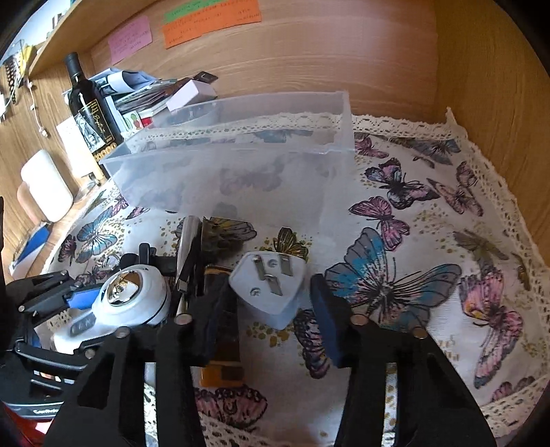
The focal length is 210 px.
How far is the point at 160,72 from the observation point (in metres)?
0.320

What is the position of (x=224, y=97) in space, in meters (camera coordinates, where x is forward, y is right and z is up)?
(0.357, -0.089, 0.259)

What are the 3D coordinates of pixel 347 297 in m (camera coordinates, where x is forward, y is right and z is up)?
(0.120, 0.048, -0.043)

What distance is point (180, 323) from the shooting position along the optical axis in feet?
0.234

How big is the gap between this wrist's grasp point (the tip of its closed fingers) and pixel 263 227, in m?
0.055

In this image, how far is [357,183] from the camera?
0.190 m

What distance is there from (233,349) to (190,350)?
0.045m

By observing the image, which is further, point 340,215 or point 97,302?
point 340,215

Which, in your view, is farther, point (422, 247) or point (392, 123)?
point (392, 123)

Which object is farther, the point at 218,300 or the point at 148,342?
the point at 218,300

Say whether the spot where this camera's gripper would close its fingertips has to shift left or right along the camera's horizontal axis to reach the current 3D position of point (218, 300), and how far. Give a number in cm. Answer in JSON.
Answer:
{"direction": "left", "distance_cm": 2.4}

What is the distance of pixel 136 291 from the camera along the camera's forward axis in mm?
107

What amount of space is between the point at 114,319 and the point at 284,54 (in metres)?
0.415

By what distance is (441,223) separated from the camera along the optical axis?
0.455 ft

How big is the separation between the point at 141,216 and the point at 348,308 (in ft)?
0.732

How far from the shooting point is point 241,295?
0.105 metres

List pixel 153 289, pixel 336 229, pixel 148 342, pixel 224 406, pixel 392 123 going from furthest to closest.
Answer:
pixel 392 123 → pixel 336 229 → pixel 153 289 → pixel 224 406 → pixel 148 342

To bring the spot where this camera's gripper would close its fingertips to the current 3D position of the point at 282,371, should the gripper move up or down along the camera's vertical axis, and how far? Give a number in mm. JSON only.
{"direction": "down", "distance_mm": 41}

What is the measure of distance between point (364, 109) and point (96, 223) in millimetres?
469

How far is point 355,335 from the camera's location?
67 mm

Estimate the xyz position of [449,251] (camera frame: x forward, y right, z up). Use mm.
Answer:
(109, 127, -16)

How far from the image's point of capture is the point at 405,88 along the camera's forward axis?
0.839 feet

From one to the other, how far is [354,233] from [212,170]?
0.114 metres

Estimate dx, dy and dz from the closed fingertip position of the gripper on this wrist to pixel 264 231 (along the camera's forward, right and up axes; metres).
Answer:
(0.038, -0.006, 0.034)

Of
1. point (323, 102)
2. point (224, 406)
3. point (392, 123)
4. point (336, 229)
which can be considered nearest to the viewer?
point (224, 406)

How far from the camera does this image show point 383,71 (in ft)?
0.821

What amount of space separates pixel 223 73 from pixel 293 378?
0.450 m
